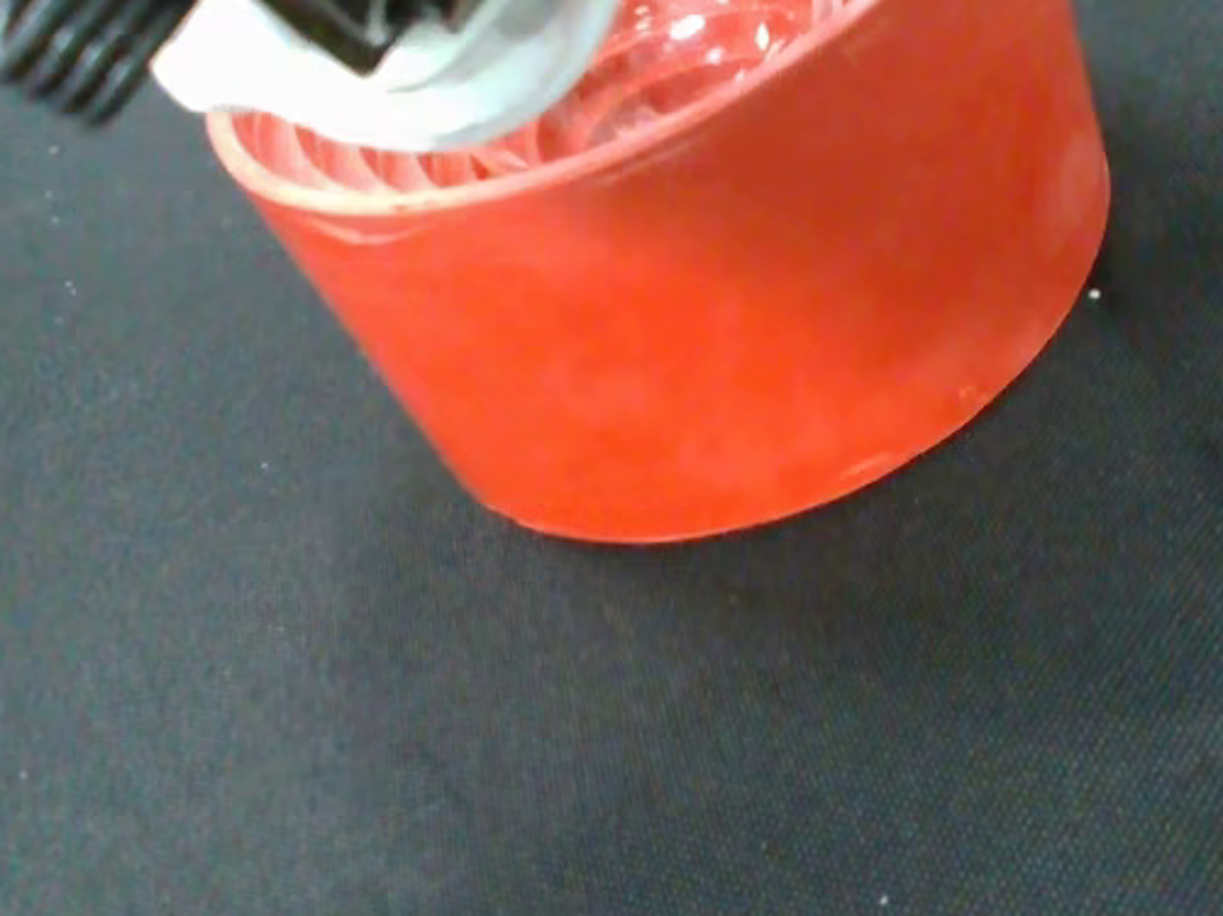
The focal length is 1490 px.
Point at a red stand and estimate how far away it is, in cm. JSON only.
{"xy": [701, 294], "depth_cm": 14.0}
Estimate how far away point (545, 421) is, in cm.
15.5
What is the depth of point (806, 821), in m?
0.140
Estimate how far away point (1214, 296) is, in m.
0.163
